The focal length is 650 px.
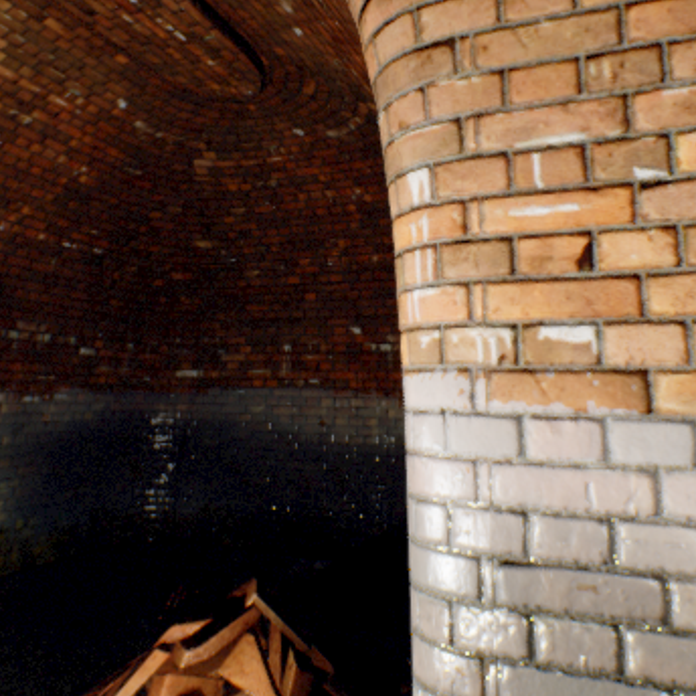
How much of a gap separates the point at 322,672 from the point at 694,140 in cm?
282

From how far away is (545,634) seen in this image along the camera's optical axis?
1339mm

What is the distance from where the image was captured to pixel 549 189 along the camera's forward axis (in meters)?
1.33

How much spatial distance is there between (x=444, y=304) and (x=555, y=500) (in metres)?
0.45

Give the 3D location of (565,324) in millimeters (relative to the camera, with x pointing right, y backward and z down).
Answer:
(441, -1329, -57)

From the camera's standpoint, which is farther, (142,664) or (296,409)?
(296,409)

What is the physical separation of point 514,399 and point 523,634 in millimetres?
442

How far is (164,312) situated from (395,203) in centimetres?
630

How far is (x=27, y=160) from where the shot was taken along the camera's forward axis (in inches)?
204

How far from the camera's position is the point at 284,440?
23.4 feet

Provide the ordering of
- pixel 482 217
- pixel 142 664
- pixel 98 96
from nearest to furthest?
pixel 482 217, pixel 142 664, pixel 98 96

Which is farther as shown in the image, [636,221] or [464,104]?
[464,104]

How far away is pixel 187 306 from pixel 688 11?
676 cm

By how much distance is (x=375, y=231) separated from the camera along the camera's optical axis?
6.42m

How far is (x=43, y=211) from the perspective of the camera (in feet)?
18.6

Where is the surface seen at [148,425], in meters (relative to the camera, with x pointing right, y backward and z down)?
(-2.25, -7.47, 0.81)

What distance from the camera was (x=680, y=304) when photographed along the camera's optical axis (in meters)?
1.25

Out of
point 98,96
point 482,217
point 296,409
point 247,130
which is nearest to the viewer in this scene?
point 482,217

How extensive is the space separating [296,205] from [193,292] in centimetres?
175

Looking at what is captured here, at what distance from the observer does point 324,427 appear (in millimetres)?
6952

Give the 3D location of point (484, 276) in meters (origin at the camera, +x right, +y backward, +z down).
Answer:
(0.29, -1.39, -0.16)

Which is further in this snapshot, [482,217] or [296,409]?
[296,409]

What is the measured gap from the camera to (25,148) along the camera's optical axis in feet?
16.7
